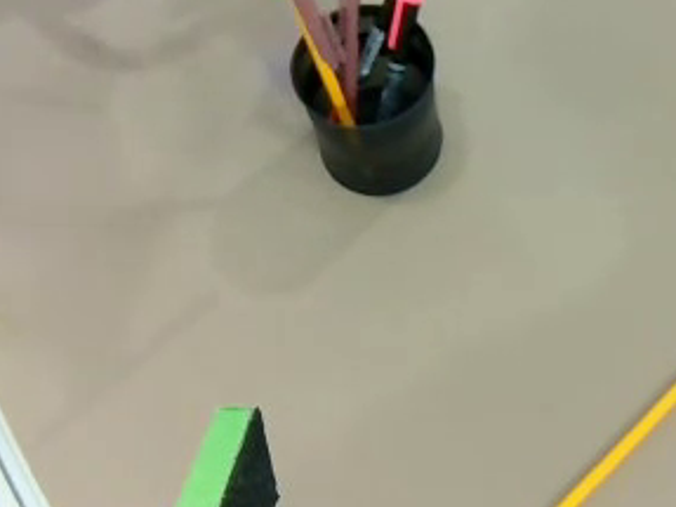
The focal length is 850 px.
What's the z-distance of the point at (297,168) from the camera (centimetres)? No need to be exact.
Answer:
57 cm.
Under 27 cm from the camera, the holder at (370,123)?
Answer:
No.
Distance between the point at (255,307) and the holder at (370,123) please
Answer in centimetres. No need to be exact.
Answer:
14 cm.
